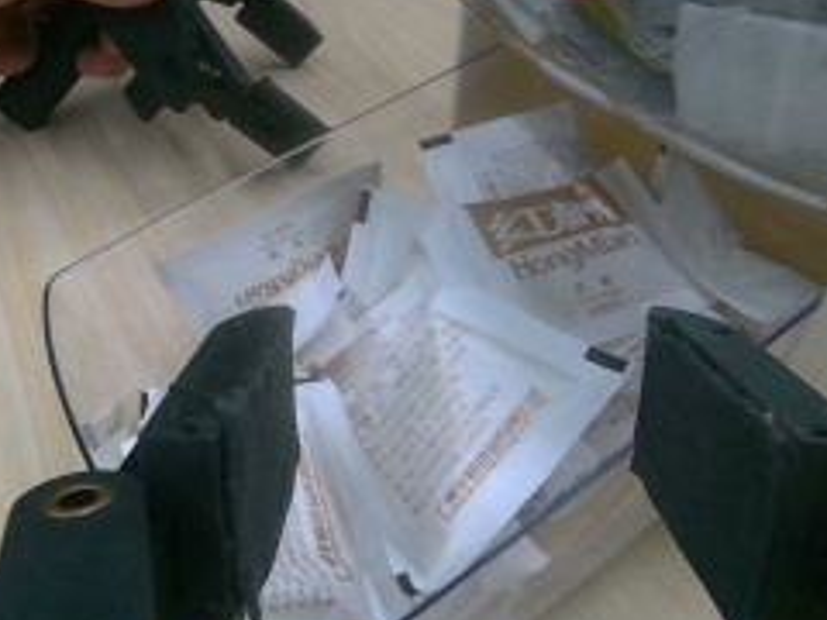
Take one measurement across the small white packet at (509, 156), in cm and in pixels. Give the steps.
True span ≈ 4.6 cm
Endpoints: (430, 179), (580, 137)
Span in pixels = √((580 - 430)² + (179 - 137)²) = 156 px
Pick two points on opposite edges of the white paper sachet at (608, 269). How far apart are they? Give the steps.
True span ≈ 6.5 cm
Endpoints: (464, 207), (695, 306)
Span in pixels = √((695 - 464)² + (306 - 207)²) = 251 px
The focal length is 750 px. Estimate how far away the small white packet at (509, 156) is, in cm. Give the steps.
Distance from the camera = focal length · true span / span in pixels = 750 · 4.6 / 156 = 22.1 cm
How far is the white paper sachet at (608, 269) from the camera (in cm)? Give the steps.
Distance from the camera = focal length · true span / span in pixels = 750 · 6.5 / 251 = 19.4 cm
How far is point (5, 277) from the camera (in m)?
0.266
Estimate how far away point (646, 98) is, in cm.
15.1
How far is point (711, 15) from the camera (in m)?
0.131
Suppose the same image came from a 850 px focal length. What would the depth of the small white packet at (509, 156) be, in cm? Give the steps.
Distance from the camera = focal length · true span / span in pixels = 850 · 4.6 / 156 = 25.1 cm
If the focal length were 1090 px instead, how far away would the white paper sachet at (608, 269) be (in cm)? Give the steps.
Distance from the camera = focal length · true span / span in pixels = 1090 · 6.5 / 251 = 28.2 cm
